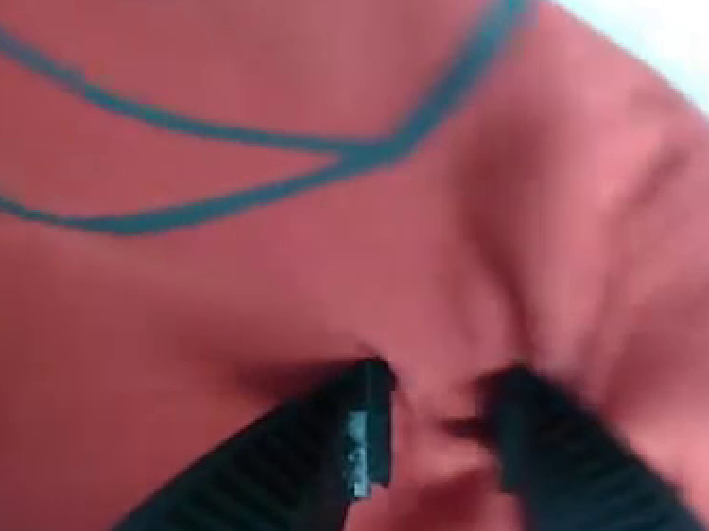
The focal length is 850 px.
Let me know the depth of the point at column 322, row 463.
I'd say 11 cm.
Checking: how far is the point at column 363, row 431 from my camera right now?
It's about 12 cm away.
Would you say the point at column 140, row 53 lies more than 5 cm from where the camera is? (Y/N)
Y
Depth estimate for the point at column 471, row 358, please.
Close to 13 cm.
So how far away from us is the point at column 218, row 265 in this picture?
It's roughly 13 cm from the lens.
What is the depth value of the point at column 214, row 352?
Its depth is about 14 cm.
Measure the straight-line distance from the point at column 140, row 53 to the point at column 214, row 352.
The distance is about 5 cm.
